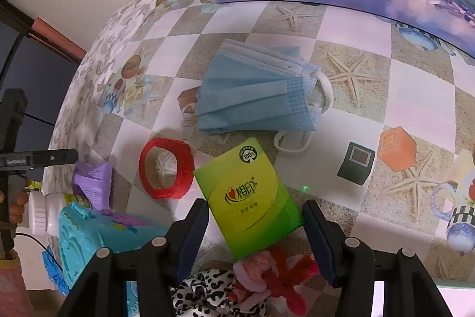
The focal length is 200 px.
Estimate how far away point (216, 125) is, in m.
0.147
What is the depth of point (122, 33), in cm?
30.2
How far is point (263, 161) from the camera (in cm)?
11.8
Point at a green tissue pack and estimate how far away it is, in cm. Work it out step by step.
Pixel: (254, 210)
Edge pixels: (221, 155), (272, 243)
Size in pixels = √((272 - 221)² + (243 - 155)²) = 102 px
Physical size ≈ 6.1 cm
Depth = focal length × physical size / size in pixels = 200 × 6.1 / 102 = 12.0 cm
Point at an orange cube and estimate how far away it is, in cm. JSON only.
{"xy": [397, 147], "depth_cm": 11.2}
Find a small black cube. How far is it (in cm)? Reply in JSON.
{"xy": [356, 169], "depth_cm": 11.9}
